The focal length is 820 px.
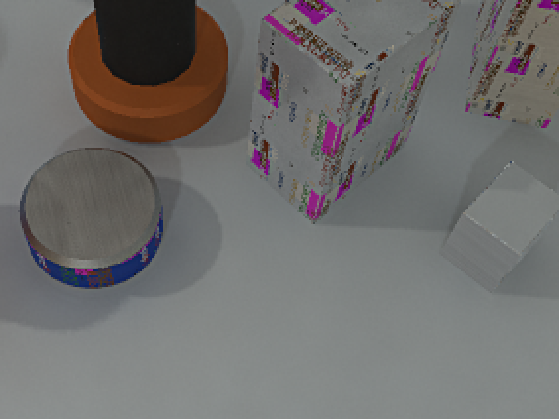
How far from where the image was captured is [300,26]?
43.2 cm

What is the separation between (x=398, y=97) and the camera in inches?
19.02

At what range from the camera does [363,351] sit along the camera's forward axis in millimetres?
486

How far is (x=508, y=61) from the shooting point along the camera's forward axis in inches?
21.21

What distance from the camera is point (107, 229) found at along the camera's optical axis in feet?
1.552

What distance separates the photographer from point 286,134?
485mm

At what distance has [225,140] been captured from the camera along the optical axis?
55.6 cm

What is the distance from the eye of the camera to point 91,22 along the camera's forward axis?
0.553 m

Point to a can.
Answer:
(91, 217)

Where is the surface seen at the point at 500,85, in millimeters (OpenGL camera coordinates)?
(143, 80, -557)

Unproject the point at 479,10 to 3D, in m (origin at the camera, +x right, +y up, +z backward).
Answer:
(0.146, 0.145, -0.633)
